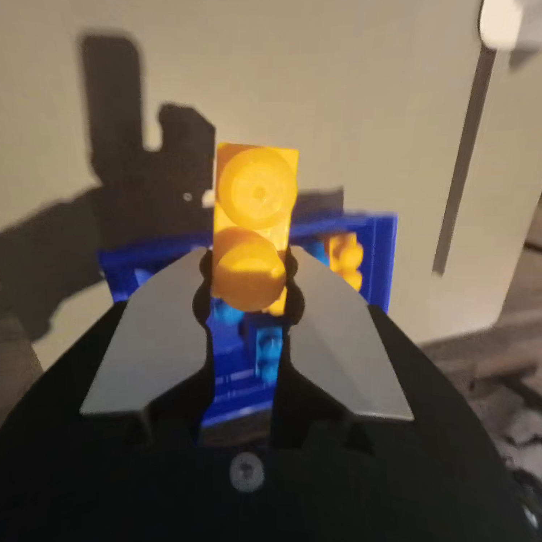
| the bin near (384, 255) → the yellow mega block near (252, 221) length (inches) | 10.2 |
| the spot at (95, 399) → the spot at (310, 56) length (inches) | 14.4 |
| the spot at (36, 217) → the spot at (40, 16) length (inches) | 6.9 |
| the spot at (176, 217) → the spot at (401, 197) length (inches) | 12.0 |
| the bin near (384, 255) depth value (inches) | 12.7 |
| depth gap the spot at (36, 217) vs the spot at (40, 16) (inches) | 2.0 |
| the yellow mega block near (252, 221) depth (from camera) (inches) | 3.8 |
